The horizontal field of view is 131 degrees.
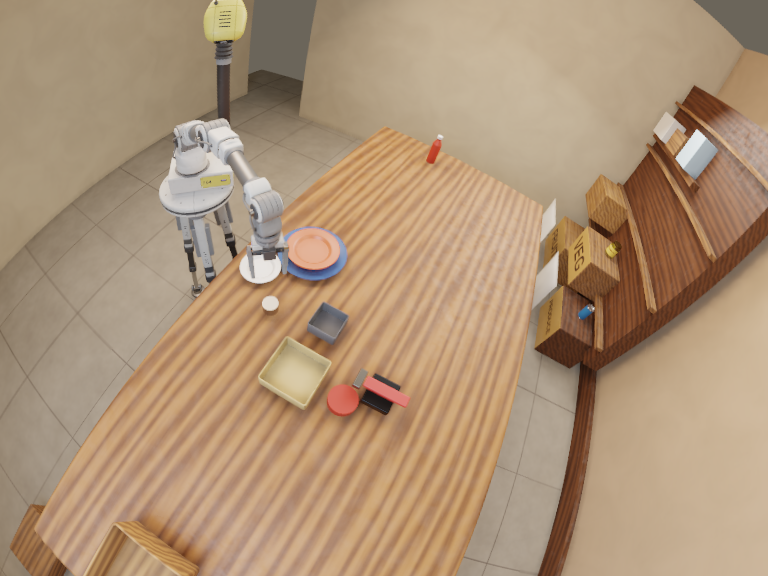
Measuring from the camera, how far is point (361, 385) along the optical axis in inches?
36.39

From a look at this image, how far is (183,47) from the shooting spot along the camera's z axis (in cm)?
229.5

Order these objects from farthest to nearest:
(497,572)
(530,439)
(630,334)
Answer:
(530,439) > (630,334) > (497,572)

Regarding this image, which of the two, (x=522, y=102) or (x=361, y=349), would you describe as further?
(x=522, y=102)

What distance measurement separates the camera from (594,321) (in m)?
2.188

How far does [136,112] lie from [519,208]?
11.114 feet

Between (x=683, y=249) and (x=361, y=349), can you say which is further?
(x=683, y=249)

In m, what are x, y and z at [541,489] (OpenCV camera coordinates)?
(1.010, 1.293, 1.725)

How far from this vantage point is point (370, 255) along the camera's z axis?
1.307 meters

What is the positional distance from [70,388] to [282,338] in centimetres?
166.1

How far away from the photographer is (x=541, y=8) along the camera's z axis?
180.4cm

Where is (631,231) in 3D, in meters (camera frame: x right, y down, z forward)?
(1.866, -0.426, 2.036)

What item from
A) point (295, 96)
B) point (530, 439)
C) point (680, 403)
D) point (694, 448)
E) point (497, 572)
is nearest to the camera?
point (694, 448)

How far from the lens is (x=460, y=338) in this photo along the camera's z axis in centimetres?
118.4

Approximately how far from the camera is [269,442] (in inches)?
32.50

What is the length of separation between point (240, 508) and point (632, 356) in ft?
7.808

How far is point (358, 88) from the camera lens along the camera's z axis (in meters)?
3.002

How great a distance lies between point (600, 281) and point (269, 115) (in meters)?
3.735

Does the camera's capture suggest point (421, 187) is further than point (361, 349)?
Yes

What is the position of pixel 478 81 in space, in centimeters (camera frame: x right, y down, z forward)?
(83.5, -182.5, 250.7)

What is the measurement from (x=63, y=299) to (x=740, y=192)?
4238 mm

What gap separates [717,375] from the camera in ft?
3.431

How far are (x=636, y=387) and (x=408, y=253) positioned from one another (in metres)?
1.720
